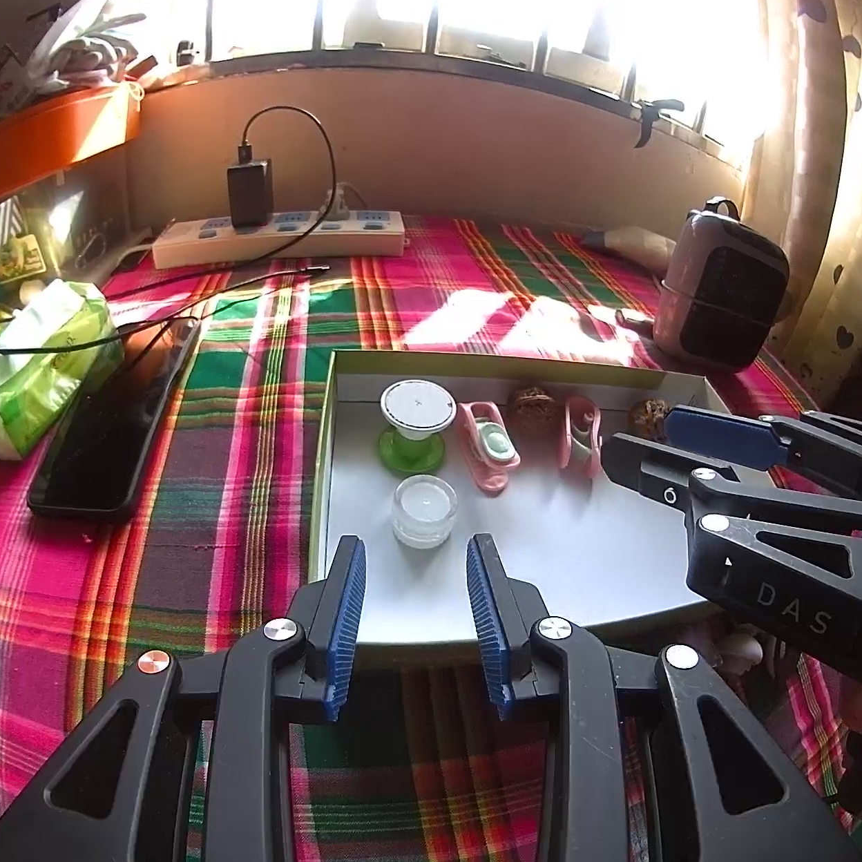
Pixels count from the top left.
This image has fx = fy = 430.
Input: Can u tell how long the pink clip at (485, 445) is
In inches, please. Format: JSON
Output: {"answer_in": 1.8}
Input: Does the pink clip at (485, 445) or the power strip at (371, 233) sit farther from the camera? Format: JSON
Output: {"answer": "power strip"}
